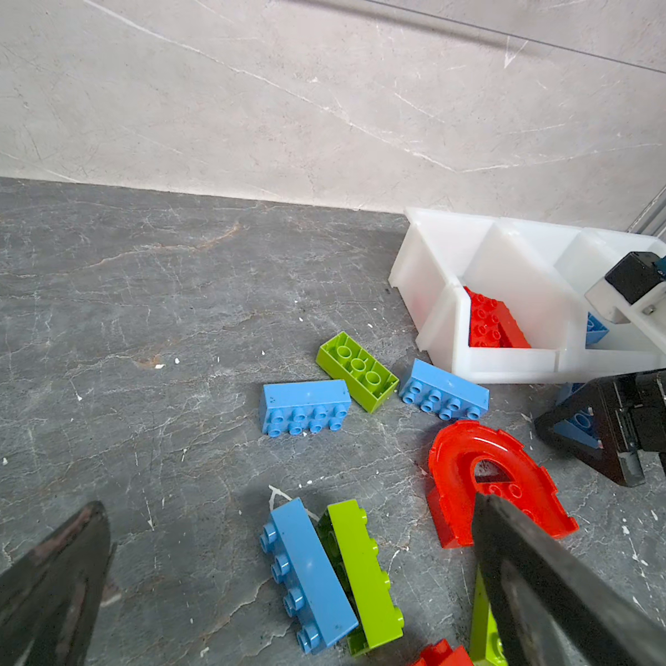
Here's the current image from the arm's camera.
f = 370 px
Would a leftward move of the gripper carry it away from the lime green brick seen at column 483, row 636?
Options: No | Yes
Yes
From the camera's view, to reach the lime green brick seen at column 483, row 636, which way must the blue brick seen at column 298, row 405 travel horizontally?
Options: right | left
right
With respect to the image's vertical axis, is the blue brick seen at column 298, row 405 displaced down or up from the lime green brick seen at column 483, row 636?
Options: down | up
up
